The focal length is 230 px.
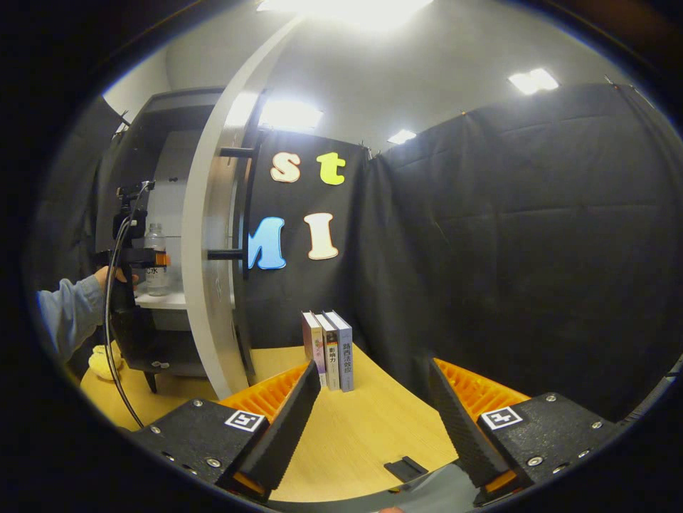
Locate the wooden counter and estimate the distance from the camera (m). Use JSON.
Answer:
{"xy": [371, 427], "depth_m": 0.398}

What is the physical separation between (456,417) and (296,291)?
42.81 inches

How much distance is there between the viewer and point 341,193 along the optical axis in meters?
1.281

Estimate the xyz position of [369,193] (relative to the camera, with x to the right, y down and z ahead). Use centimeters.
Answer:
(15.5, -41.4, 127.7)

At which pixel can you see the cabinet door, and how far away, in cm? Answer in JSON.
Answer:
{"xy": [208, 284], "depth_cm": 16.6}

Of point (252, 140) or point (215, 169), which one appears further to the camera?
point (252, 140)

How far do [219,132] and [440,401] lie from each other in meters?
0.257

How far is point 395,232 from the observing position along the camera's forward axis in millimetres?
1124

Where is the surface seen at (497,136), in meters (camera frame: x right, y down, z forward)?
(0.560, -0.524, 0.600)

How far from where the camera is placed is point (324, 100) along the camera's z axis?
193.0cm

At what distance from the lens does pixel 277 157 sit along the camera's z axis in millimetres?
1146

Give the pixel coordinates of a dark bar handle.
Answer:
(246, 214)

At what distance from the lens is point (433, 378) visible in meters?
0.120

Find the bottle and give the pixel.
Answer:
(157,283)

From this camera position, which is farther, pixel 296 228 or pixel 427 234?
pixel 296 228

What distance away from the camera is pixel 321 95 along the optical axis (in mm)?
1850

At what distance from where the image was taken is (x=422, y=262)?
954 millimetres

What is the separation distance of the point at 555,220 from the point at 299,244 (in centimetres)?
109.5

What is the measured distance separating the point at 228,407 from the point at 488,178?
91.6 centimetres

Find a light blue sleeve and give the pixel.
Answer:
[65, 313]

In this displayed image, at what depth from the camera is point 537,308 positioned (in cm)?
49.2
